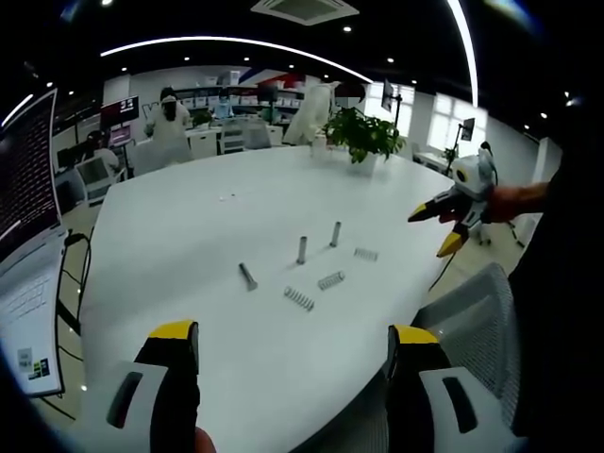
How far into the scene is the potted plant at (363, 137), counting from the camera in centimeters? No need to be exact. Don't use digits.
Seventy-nine centimetres.
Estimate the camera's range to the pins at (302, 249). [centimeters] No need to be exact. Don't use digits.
Thirty-six centimetres.
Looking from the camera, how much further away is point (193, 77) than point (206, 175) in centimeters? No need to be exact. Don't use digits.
Two hundred seventy-eight centimetres.
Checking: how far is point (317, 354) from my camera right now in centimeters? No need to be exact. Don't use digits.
Twenty-three centimetres.
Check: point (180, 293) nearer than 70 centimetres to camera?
Yep.
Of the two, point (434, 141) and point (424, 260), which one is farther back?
Point (434, 141).
